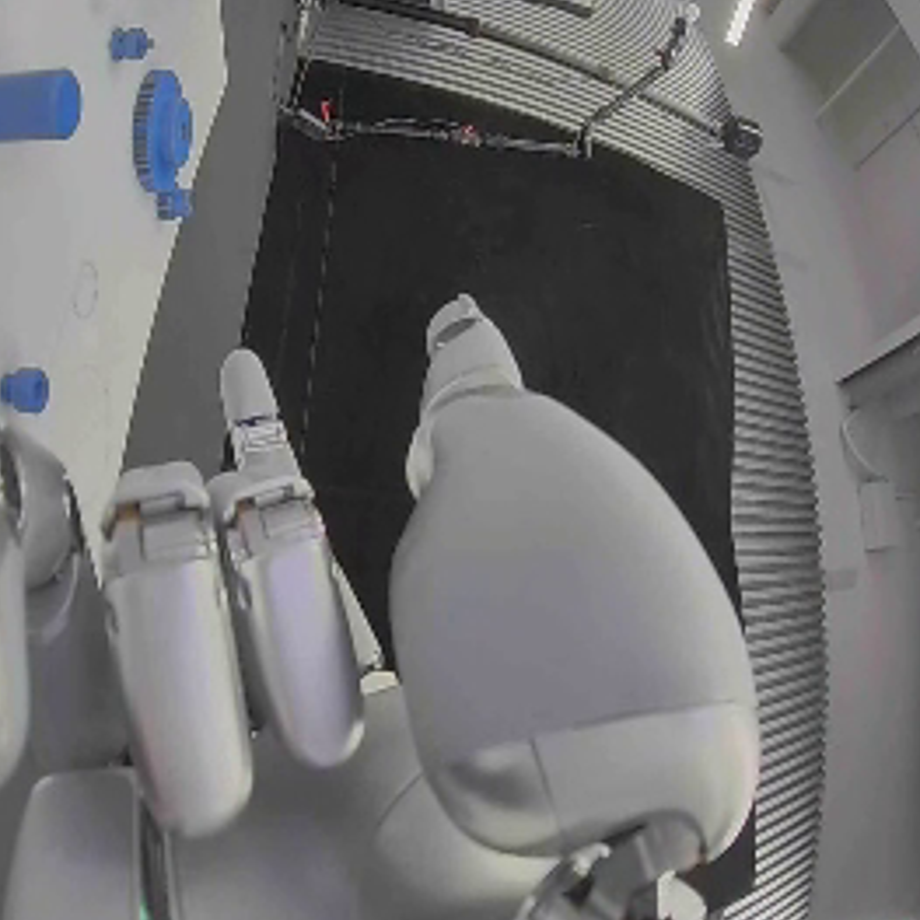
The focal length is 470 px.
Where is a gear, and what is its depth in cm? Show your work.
Pixel: (166, 138)
Endpoints: (164, 71), (164, 218)
Size in the image = 218 - 71 = 147 px
Real size ~ 7.5 cm
Depth = focal length * real size / size in the image = 470 * 7.5 / 147 = 24.0 cm
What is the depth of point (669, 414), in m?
1.093
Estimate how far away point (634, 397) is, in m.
1.072
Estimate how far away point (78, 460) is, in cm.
20.7
